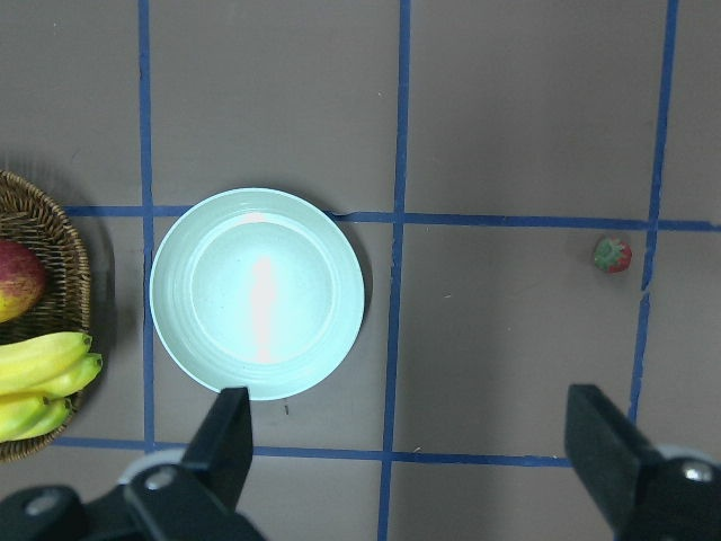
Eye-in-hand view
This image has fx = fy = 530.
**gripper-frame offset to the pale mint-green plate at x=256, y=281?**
5.0 inches to the left; 1.7 inches down; 13.2 inches forward.

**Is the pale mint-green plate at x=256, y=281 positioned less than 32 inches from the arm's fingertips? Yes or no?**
Yes.

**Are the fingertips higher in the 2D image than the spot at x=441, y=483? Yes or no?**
Yes.

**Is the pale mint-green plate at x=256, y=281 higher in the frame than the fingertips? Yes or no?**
Yes.

